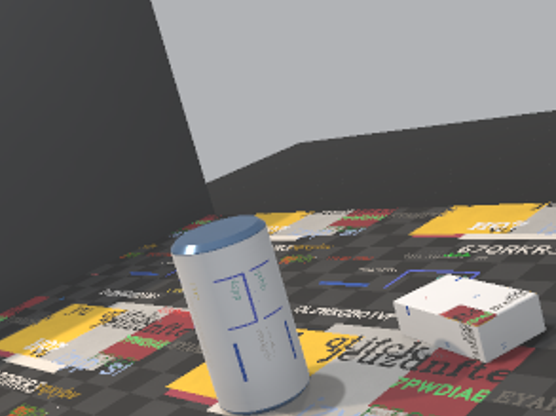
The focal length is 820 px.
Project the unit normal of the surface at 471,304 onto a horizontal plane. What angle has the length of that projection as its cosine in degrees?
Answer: ~90 deg.
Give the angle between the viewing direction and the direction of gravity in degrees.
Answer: ~78 deg.
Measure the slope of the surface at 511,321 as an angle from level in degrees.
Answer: ~89 deg.
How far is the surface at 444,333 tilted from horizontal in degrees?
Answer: ~90 deg.
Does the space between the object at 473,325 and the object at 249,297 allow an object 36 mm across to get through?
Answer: Yep.
